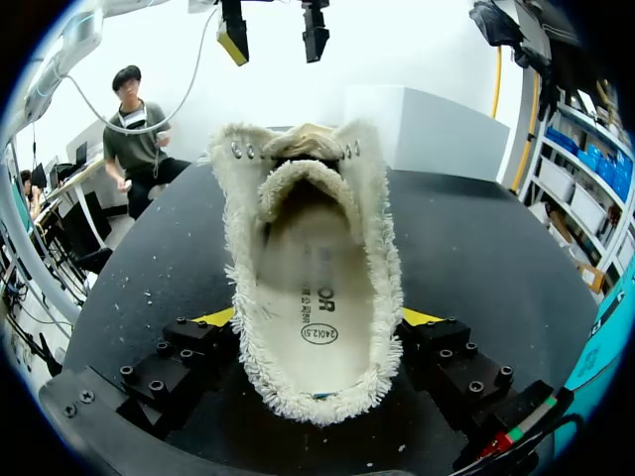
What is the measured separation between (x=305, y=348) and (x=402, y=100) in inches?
12.82

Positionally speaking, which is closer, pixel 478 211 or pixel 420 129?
pixel 478 211

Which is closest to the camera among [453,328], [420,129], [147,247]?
[453,328]

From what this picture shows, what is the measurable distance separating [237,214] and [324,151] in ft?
0.307

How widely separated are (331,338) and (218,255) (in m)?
0.120

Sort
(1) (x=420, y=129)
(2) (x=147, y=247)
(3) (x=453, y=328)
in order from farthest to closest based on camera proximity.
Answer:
(1) (x=420, y=129) > (2) (x=147, y=247) > (3) (x=453, y=328)

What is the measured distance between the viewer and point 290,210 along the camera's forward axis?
14.6 cm

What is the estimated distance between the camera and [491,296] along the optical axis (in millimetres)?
127

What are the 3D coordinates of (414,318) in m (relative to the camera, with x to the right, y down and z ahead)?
(0.044, 0.039, 0.084)

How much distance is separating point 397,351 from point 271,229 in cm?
10.5

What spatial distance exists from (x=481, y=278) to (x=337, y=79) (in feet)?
4.885

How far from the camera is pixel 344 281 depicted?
115 mm

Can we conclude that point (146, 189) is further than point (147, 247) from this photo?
Yes

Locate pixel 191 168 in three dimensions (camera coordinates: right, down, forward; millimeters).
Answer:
(-236, -126, 329)

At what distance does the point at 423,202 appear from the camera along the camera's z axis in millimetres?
237

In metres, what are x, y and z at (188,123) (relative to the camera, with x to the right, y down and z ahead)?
(-0.992, -0.853, 1.213)

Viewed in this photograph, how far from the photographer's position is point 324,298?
0.107 m

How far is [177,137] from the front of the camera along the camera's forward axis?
126.0 cm

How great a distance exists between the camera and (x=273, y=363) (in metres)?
0.070

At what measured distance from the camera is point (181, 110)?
1.130 m

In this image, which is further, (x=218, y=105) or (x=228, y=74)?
(x=218, y=105)

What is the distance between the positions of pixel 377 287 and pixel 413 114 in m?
0.296

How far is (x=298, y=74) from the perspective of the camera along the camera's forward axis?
44.00 inches
